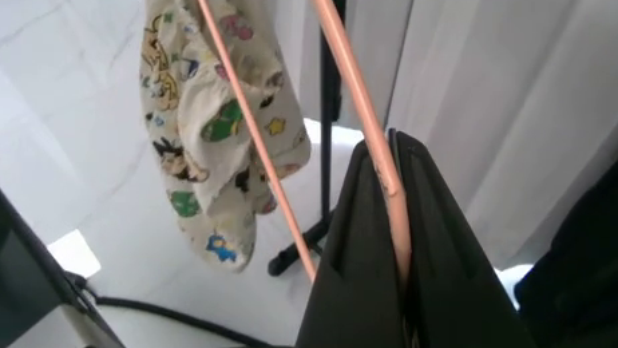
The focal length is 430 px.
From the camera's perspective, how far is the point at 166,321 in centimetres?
110.4

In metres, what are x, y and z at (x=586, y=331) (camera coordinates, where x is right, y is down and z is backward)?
(0.361, 0.205, -0.533)

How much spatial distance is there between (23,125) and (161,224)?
62.8 centimetres

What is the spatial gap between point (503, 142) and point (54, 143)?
1.331m

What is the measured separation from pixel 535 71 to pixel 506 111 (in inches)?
4.35

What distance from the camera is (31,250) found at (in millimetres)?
442

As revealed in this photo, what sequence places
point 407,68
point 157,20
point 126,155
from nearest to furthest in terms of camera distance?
point 157,20 → point 407,68 → point 126,155

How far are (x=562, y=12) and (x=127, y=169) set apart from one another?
1.219 metres

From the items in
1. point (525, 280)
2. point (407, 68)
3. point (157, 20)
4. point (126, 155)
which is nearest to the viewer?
point (157, 20)

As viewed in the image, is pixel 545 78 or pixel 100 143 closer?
pixel 545 78

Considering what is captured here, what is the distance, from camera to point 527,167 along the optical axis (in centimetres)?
88.4

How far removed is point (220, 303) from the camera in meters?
1.131

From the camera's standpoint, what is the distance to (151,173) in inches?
53.41

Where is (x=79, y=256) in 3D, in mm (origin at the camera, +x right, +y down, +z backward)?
(-605, 217, -1215)

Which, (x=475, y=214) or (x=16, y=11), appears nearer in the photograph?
(x=475, y=214)

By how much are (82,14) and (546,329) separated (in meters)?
1.894

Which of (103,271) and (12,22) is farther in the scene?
(12,22)

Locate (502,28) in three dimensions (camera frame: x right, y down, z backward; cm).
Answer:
(36.6, -27.5, -77.2)

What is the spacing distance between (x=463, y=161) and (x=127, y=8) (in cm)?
146.3

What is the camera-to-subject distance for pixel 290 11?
1.293 m

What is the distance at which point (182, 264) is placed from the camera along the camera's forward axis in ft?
3.906

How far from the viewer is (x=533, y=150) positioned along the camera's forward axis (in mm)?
852

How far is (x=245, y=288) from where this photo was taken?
1.153 metres
